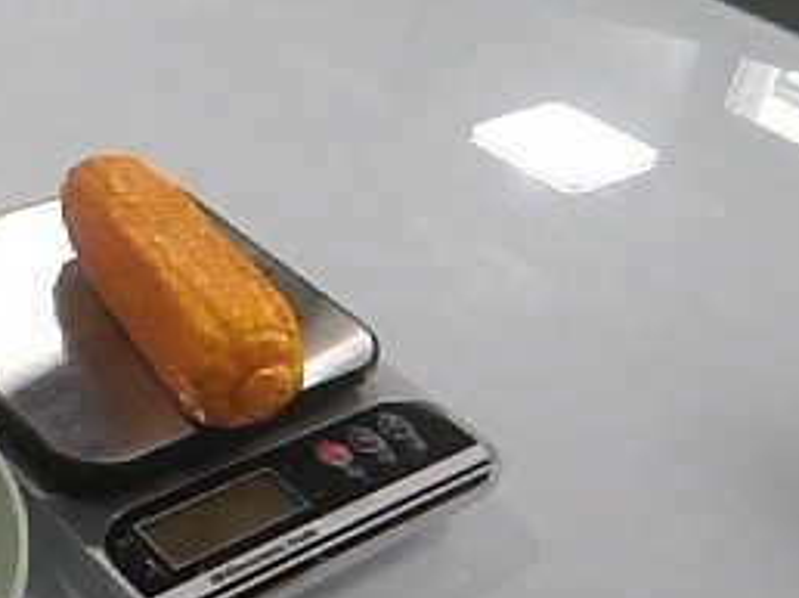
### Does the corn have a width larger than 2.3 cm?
Yes.

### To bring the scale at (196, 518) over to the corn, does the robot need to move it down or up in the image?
up

